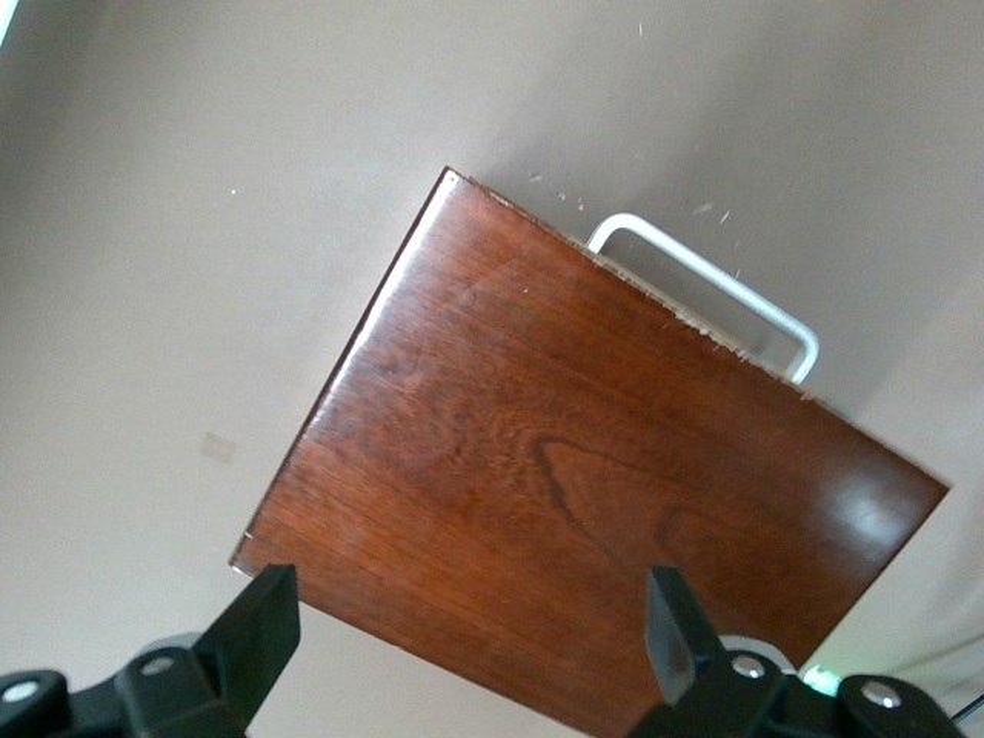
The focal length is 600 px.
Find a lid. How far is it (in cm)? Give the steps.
Position in the image: (583, 478)
Edge pixels: (493, 691), (696, 329)
Apparent size = sqrt((696 - 493)^2 + (691 - 329)^2) = 415 px
Actual size: about 25.2 cm
Distance from the camera = focal length * actual size / apparent size = 600 * 25.2 / 415 = 36.4 cm
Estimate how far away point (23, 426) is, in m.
0.533
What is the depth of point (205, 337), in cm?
51.9
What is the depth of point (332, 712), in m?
0.623
